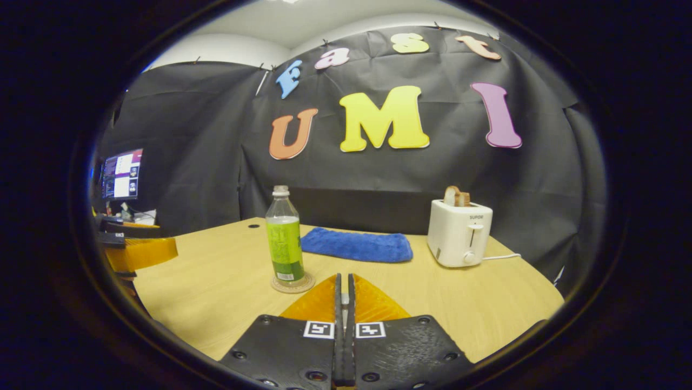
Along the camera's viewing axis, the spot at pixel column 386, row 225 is 24.6in out.
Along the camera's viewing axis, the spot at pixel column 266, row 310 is 7.7in out.
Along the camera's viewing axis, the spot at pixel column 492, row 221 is 18.2in out.
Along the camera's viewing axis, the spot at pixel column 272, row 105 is 35.7in out.
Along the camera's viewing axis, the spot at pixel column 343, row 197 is 27.1in out.
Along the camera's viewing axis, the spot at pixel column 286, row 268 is 10.2in out.
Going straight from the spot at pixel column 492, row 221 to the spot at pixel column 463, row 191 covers 7.4in.
